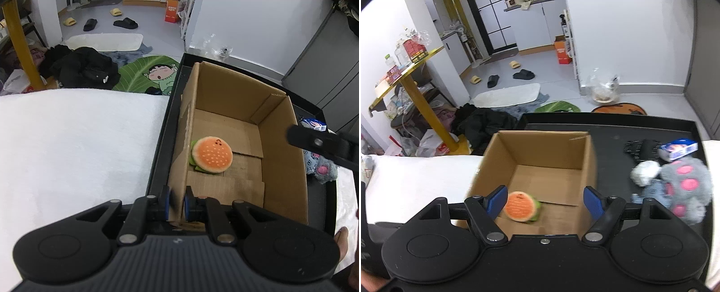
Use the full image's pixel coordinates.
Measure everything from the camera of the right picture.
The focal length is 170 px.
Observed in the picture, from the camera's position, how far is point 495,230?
6.0cm

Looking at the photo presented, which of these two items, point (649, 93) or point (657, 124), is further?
point (649, 93)

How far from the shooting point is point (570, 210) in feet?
0.81

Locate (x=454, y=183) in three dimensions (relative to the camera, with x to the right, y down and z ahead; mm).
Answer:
(-214, 81, 346)

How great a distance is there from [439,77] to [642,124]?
146.5 cm

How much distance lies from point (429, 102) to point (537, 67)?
1.15 m

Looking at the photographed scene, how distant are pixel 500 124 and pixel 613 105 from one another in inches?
29.62

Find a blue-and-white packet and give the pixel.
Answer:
[680, 149]

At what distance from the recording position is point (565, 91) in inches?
49.98

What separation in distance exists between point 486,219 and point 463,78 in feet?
8.29

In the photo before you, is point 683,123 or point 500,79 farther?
point 500,79

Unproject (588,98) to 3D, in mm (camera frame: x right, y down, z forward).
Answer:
(307, -362, 1154)

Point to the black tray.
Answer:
(612, 130)

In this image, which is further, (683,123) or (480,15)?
(480,15)

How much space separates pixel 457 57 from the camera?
1.92m

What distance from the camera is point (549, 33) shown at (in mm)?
1772

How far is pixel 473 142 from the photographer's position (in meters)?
0.91

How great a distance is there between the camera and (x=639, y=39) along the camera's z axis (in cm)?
78.2

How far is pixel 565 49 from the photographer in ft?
4.76
